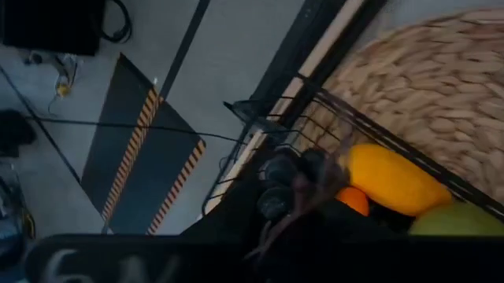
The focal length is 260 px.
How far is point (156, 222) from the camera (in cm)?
195.3
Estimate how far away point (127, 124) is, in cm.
194.3
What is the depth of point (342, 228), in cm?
6.2
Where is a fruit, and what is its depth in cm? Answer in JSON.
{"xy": [394, 183], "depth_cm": 26.5}
